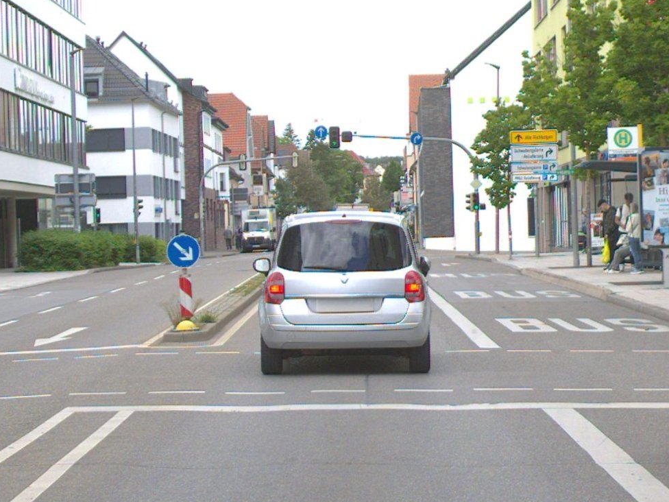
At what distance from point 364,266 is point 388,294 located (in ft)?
1.14

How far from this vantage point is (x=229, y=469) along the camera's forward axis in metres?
14.2

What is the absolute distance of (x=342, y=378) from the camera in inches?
879

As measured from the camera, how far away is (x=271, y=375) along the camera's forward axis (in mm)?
22929

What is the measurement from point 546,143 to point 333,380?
58.0 metres

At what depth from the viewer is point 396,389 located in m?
20.8

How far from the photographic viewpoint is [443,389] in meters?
20.8

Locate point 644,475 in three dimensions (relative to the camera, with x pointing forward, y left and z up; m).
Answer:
(13.91, -1.84, -1.32)

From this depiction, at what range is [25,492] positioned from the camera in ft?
42.9

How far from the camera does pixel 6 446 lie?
1588 cm

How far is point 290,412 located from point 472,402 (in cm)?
175

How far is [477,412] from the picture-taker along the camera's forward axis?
726 inches

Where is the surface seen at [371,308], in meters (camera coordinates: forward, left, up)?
(21.65, -0.34, -0.53)

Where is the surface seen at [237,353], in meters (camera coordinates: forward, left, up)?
(26.41, 1.09, -1.14)

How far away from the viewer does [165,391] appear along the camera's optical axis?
20.8 meters
